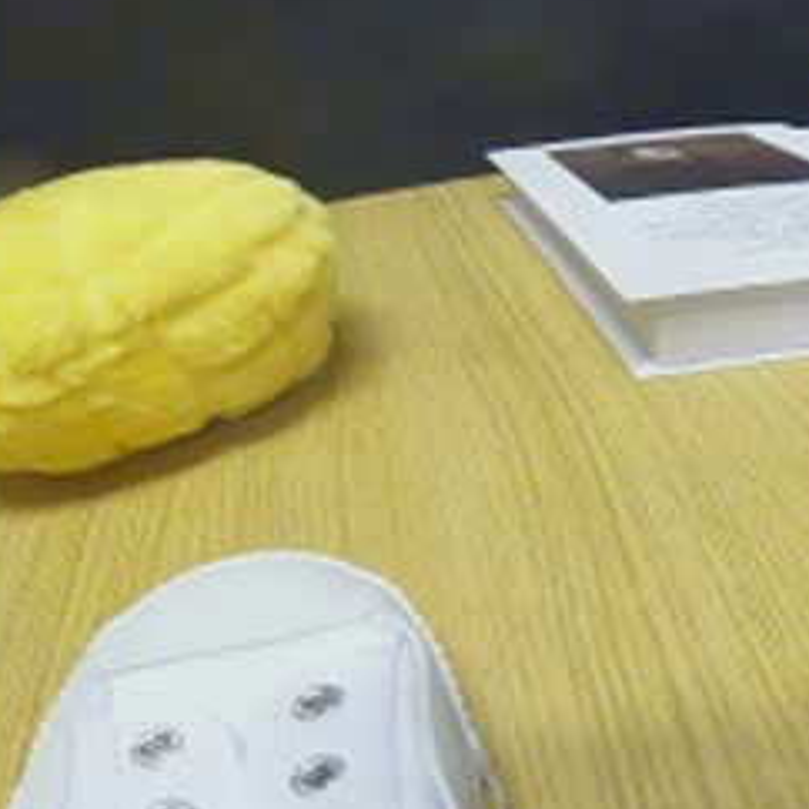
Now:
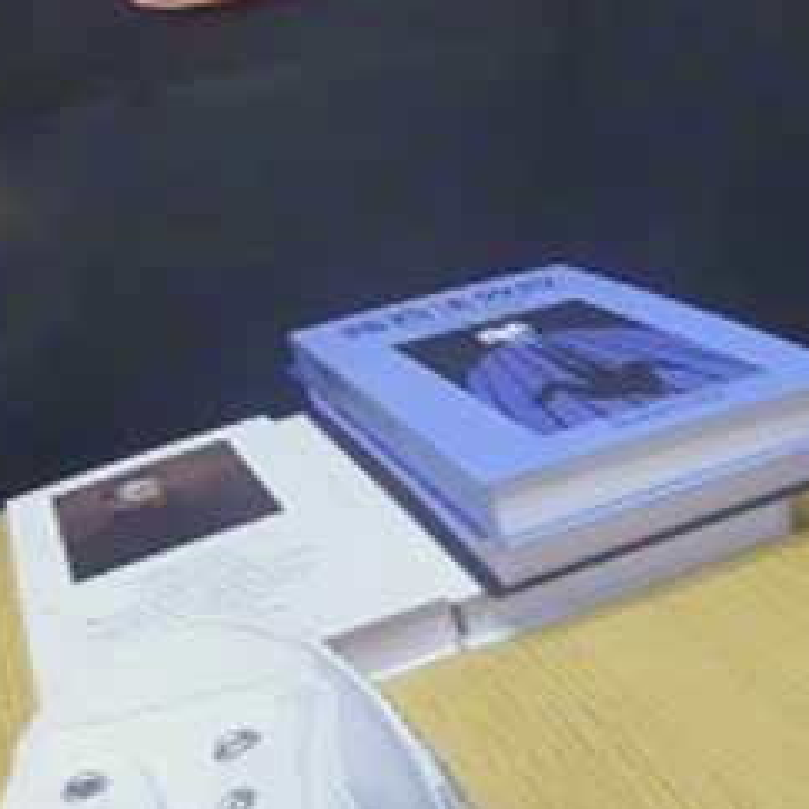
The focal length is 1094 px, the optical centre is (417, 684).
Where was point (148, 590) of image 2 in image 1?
[709, 213]
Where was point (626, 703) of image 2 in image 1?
out of view
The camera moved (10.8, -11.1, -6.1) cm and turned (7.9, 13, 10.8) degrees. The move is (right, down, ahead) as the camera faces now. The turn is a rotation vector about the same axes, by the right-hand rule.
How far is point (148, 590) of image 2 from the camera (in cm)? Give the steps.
Match in image 1: (709, 213)
Lens distortion: too large to triangulate
Depth: about 47.5 cm
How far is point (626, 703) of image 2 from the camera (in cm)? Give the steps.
Match in image 1: out of view, so can't triangulate
Depth: about 39.3 cm
